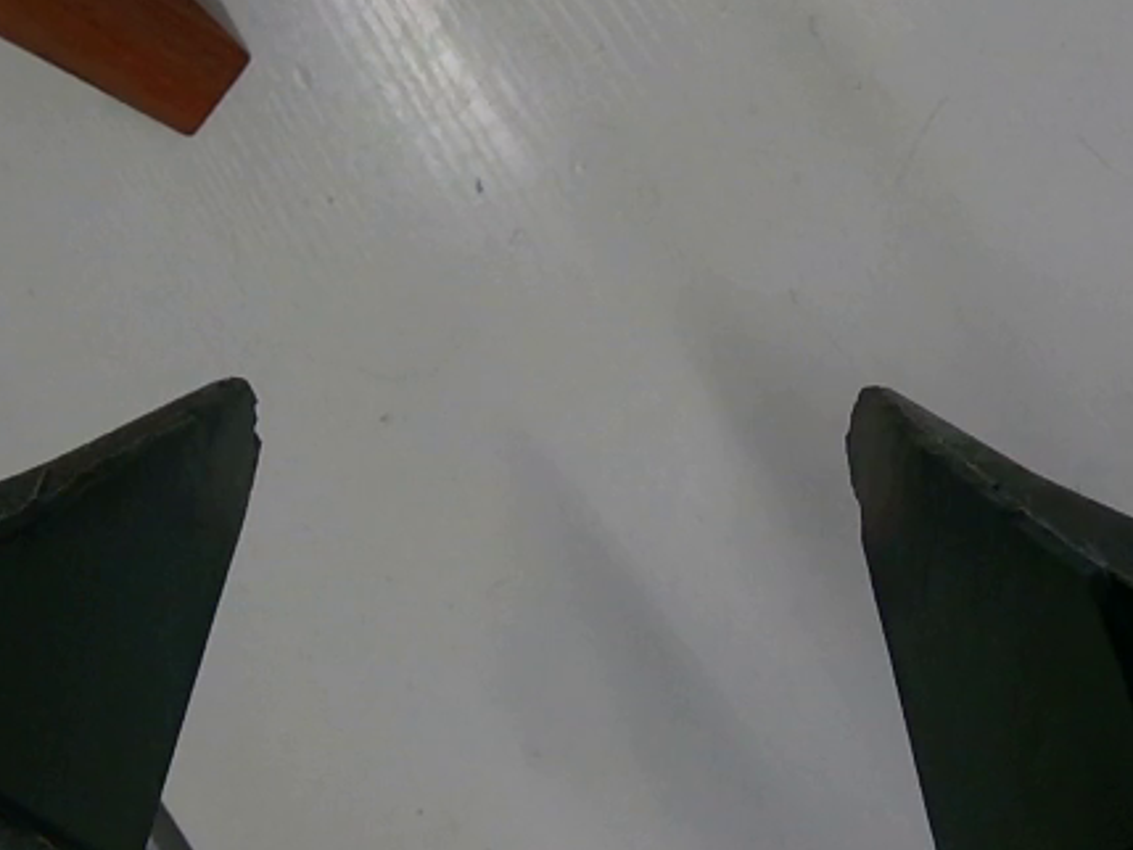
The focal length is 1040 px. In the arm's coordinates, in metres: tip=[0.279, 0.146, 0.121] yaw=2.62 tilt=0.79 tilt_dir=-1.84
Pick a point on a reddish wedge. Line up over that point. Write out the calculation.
Reddish wedge: at (109, 25)
Going straight down, the gripper lands at: (676, 304)
Error right in the image: about -0.137 m
Error up in the image: about 0.069 m
Image right, in the arm's axes = (cos(yaw), sin(yaw)) = (cos(2.62), sin(2.62)) = (-0.867, 0.498)
Image up, in the arm's axes = (-sin(yaw), cos(yaw)) = (-0.498, -0.867)
Move = error right * image right + error up * image up = -0.137 * (-0.867, 0.498) + 0.069 * (-0.498, -0.867) = (0.084, -0.128) m
New position = tip + move = (0.279, 0.146) + (0.084, -0.128) = (0.363, 0.018) m
Distance to move = sqrt(0.084^2 + (-0.128)^2) = 0.153 m
Lined up before moving (within 0.02 m)? 0.153 >= 0.02, so no
